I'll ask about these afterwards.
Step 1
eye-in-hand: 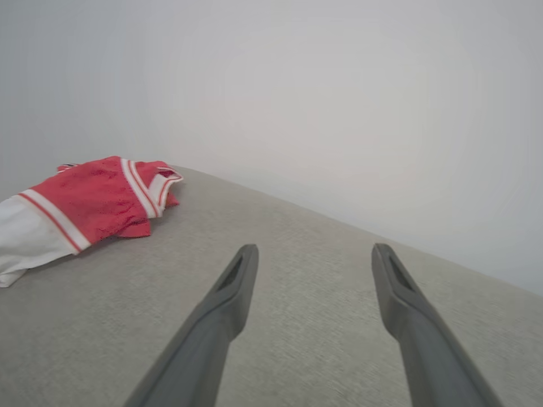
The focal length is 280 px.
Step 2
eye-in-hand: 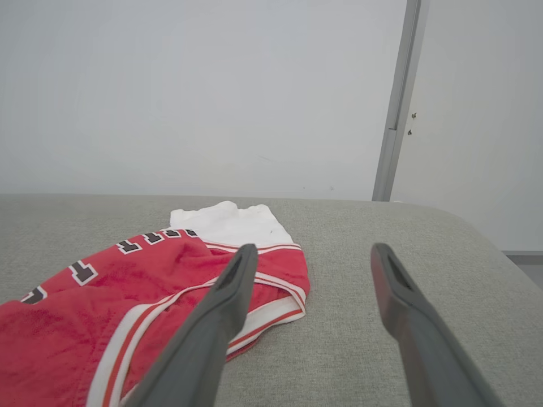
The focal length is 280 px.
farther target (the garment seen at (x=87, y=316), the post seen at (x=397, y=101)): the post
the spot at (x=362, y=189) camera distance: 638 millimetres
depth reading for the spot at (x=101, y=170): 620 millimetres
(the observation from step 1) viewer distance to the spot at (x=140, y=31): 680 millimetres
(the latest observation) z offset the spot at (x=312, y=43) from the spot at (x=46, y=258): 182 millimetres
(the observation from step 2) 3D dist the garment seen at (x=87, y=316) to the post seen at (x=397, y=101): 652 millimetres
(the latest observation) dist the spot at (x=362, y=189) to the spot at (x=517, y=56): 466 millimetres
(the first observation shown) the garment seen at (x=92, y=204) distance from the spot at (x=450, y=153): 491 millimetres
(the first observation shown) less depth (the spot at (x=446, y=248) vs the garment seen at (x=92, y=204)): the garment seen at (x=92, y=204)
